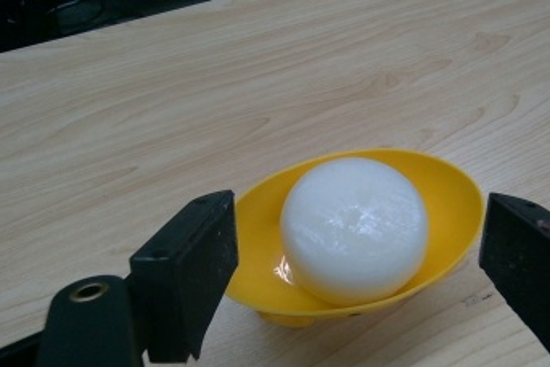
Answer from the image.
In reality, the white ball at 354,226 is 6.3 cm wide.
